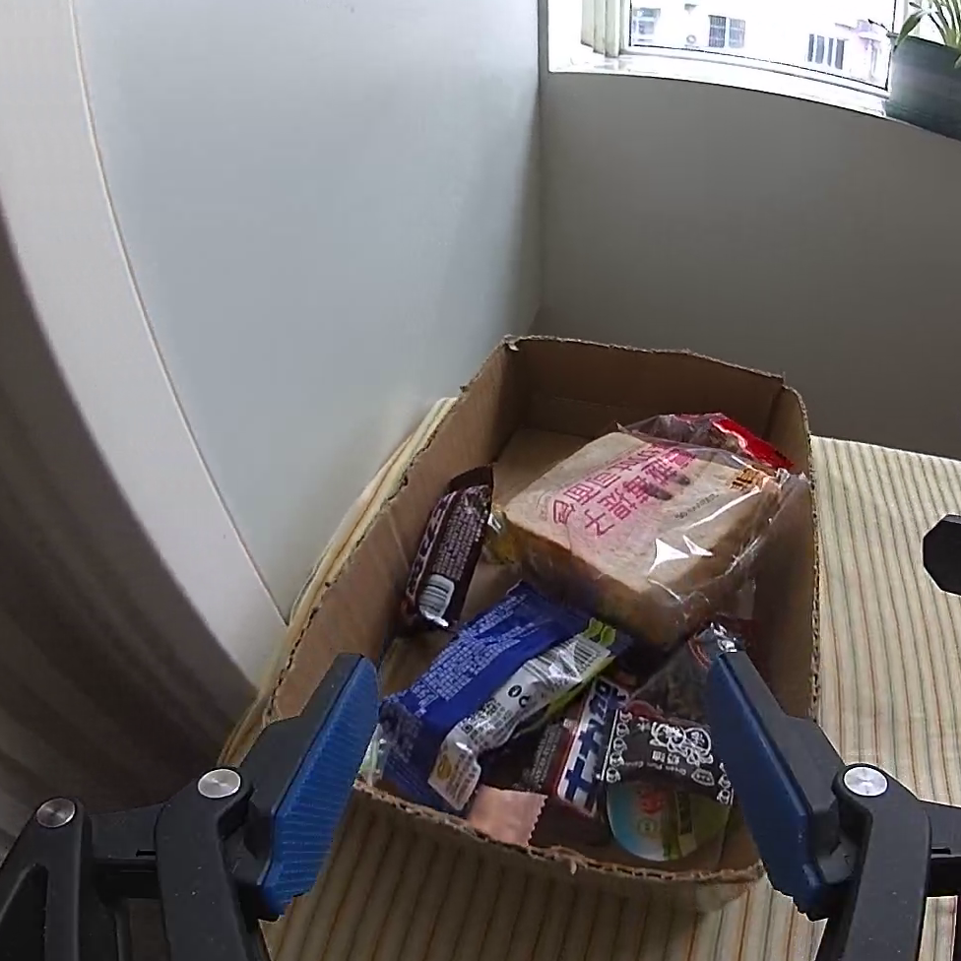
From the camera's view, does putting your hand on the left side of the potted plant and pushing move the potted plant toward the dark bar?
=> no
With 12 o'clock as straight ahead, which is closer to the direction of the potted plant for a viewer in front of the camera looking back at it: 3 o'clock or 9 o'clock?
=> 9 o'clock
